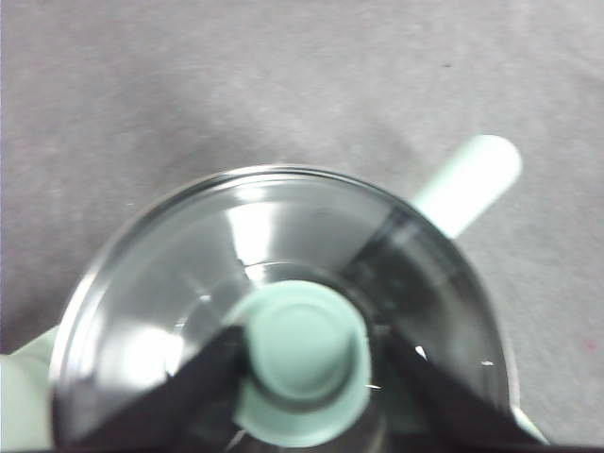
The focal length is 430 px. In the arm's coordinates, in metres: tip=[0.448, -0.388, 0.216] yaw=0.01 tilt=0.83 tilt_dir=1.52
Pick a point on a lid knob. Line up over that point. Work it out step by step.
Lid knob: at (304, 352)
Going straight down, the gripper lands at: (312, 329)
Offset right in the picture ≈ -0.003 m
Offset up in the picture ≈ -0.008 m
Picture right, in the arm's axes = (cos(yaw), sin(yaw)) = (cos(0.01), sin(0.01)) = (1.000, 0.010)
Picture up, in the arm's axes = (-sin(yaw), cos(yaw)) = (-0.010, 1.000)
Move = offset right × picture right + offset up × picture up = -0.003 × (1.000, 0.010) + (-0.008) × (-0.010, 1.000) = (-0.003, -0.008) m
Target = tip + move = (0.448, -0.388) + (-0.003, -0.008) = (0.445, -0.396) m
Distance to move = √((-0.003)² + (-0.008)²) = 0.009 m
Lined up before moving (within 0.02 m)? 0.009 < 0.02, so yes
